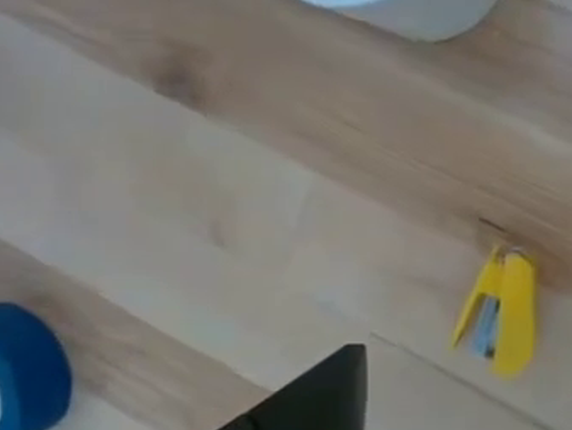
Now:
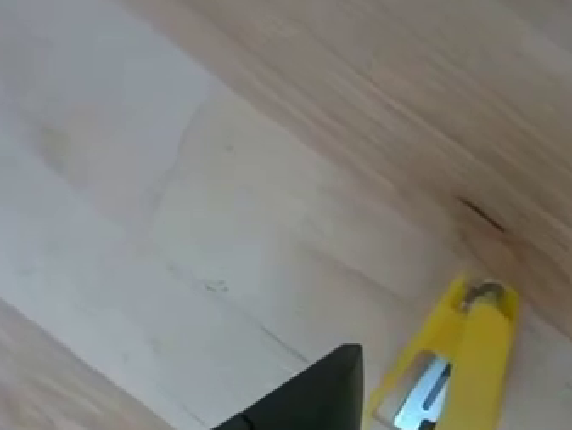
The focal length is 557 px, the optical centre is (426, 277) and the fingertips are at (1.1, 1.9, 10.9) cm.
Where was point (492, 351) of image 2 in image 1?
[524, 288]
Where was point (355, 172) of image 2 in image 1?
[408, 213]
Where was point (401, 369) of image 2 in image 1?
[468, 311]
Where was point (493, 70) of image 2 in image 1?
[479, 137]
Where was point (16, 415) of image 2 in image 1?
[193, 427]
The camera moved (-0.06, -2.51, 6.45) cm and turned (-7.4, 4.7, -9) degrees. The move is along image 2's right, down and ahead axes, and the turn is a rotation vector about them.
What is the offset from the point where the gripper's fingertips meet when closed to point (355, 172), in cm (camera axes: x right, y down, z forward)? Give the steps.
Match in image 1: (408, 213)
Lens distortion: small
Corrected for the turn = (408, 213) rotated by (7.4, -4.7, 9) degrees = (378, 133)
Shift in y = 133 - 172 = -39 px
Pixels from centre = 133 - 277 = -144 px
Depth = (focal length * move down - pixels from centre * move ahead) / shift = (557 * (-2.51) - (-144) * 6.45) / (-39) = (-1398.07 - (-928.8)) / (-39) = -469.27 / (-39) = 12.0 cm
Right of the camera = (x - centre x) * depth / focal length = (355 - 426) * 12.0 / 557 = -1.5 cm
Down from the camera = (y - centre y) * depth / focal length = (172 - 277) * 12.0 / 557 = -2.3 cm
From the fingertips = (right, down, depth) - fingertips = (-1.5, -2.3, 12.0) - (1.1, 1.9, 10.9) = (-2.6, -4.2, 1.1) cm
If I closed now, would that point be between the fingertips? no
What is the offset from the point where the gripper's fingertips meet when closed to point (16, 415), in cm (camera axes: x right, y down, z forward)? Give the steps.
Match in image 1: (193, 427)
Lens distortion: small
Corrected for the turn = (193, 427) rotated by (7.4, -4.7, 9) degrees = (128, 315)
Shift in x = 128 - 16 = 112 px
Pixels from centre = 128 - 426 = -298 px
Depth = (focal length * move right - pixels from centre * move ahead) / shift = (557 * (-0.06) - (-298) * 6.45) / 112 = (-33.42 - (-1922.1)) / 112 = 1888.68 / 112 = 16.9 cm
Right of the camera ~ -12.6 cm
Down from the camera ~ 4.2 cm
From the fingertips = (right, down, depth) - fingertips = (-12.6, 4.2, 16.9) - (1.1, 1.9, 10.9) = (-13.7, 2.3, 6.0) cm
If I closed now, would that point be between the fingertips? no
